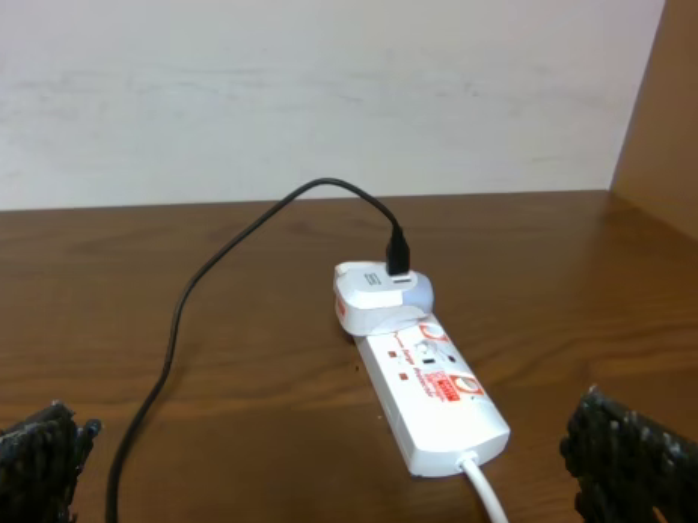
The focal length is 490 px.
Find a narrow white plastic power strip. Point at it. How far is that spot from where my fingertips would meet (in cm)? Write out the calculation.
Where the fingertips would meet: at (309, 448), depth ≈ 9.5 cm
Narrow white plastic power strip: at (451, 428), depth ≈ 28.6 cm
Ahead = object depth − fingertip depth = 28.6 − 9.5 = 19.1 cm
Right of the fingertips ≈ 8.3 cm
Down from the fingertips ≈ 5.9 cm
Total distance = √(ahead² + right² + down²) = √(19.1² + 8.3² + 5.9²) = 21.6 cm
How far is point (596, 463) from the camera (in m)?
0.08
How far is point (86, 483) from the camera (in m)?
0.28
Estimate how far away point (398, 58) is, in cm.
56.9
